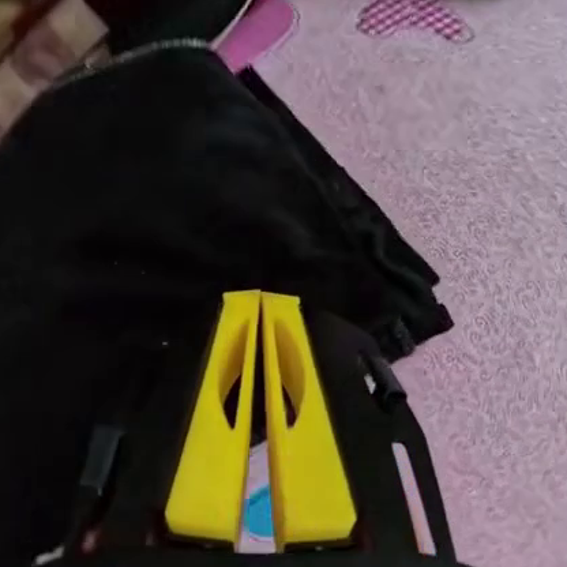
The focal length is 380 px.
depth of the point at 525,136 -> 25 cm.
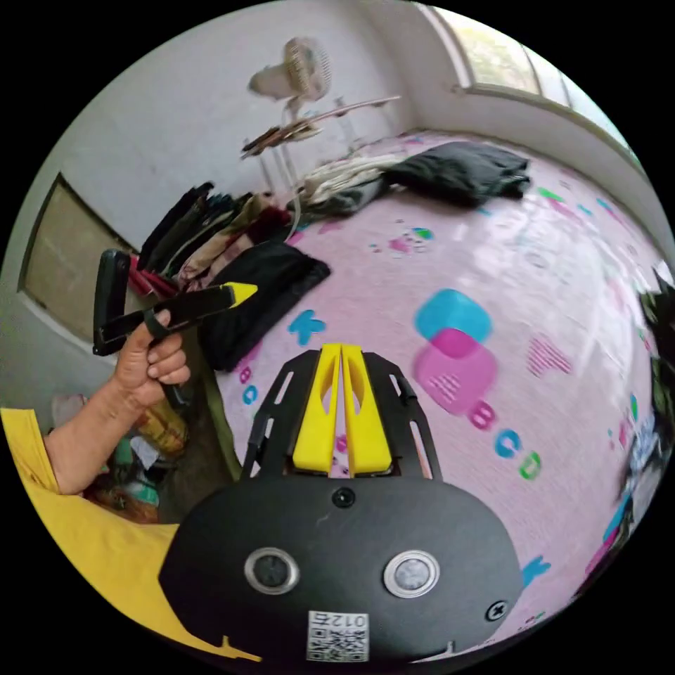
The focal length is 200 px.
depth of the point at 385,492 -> 4 cm.
